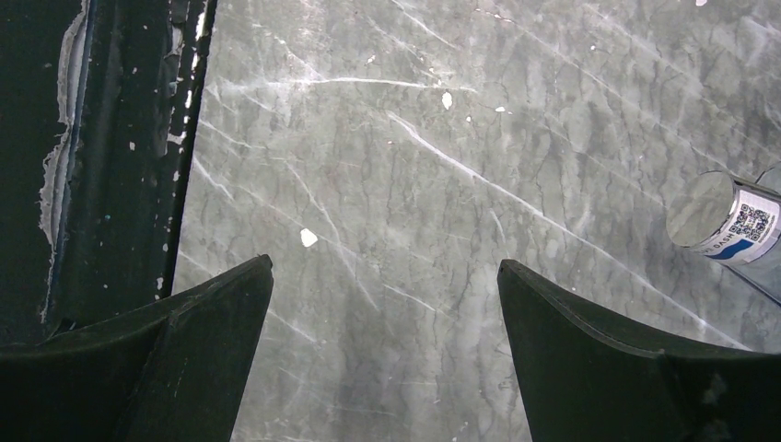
Measured sideways from the fingers, the position of the bottle at <725, 209> is 12.8cm to the right.
The forward offset of the bottle at <725, 209> from the gripper's fingertips along the gripper's pointing direction is 1.7cm.
